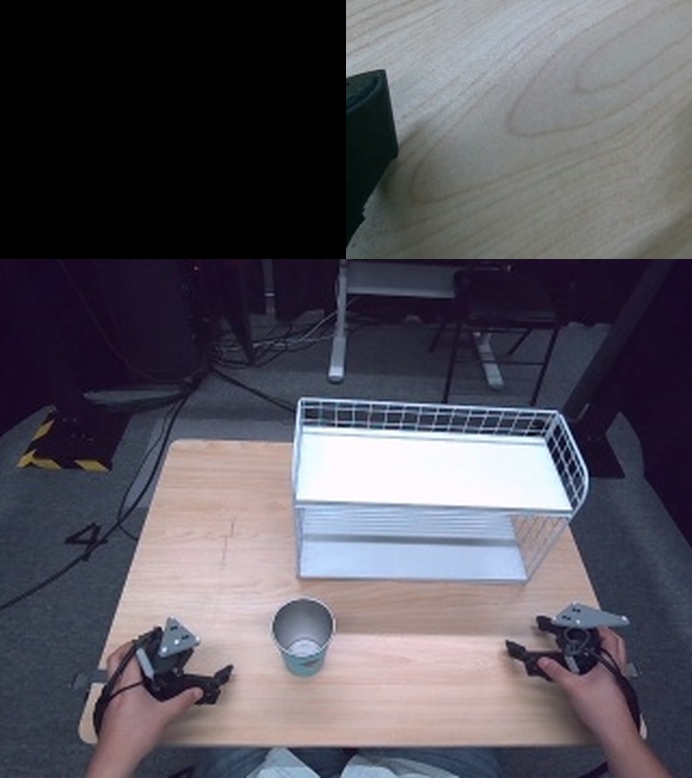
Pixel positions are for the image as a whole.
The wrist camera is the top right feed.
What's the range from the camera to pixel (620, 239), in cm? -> about 9.4 centimetres
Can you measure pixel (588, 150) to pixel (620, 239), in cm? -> about 2.3 centimetres
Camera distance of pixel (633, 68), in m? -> about 0.107 metres
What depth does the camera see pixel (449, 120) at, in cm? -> about 10.4 centimetres
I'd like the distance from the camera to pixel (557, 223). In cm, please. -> about 9.5 centimetres
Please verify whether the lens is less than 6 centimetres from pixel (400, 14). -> no
